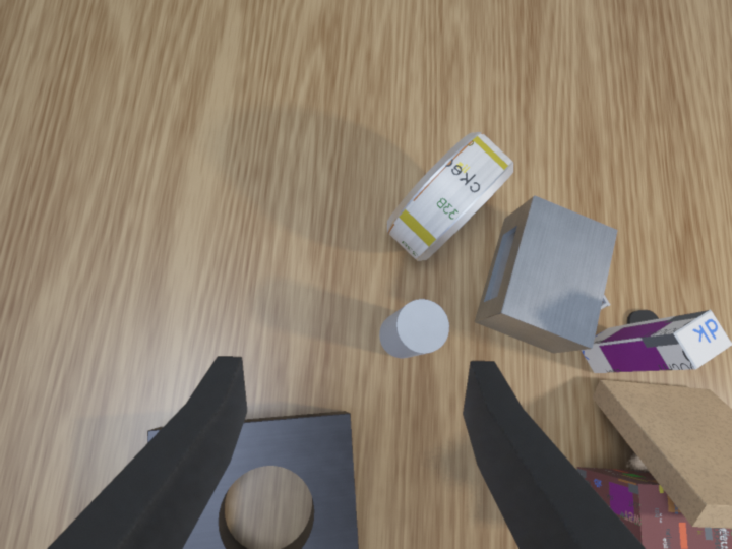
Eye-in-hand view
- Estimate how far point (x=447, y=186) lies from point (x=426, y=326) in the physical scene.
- ~3.1 in
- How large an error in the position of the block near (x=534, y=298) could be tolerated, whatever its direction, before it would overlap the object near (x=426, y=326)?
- ~1.5 in
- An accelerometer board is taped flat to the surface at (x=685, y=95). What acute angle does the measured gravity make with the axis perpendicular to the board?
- ~0°
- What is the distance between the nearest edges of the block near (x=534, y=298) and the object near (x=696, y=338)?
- ~0.7 in
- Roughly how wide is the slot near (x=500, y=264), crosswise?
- ~0.9 in
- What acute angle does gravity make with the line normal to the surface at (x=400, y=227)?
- ~79°
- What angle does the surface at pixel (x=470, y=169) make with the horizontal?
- ~2°
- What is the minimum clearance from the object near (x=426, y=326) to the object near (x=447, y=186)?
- ~1.1 in
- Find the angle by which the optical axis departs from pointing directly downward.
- ~16°
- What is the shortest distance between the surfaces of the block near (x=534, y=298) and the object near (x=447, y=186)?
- ~0.9 in
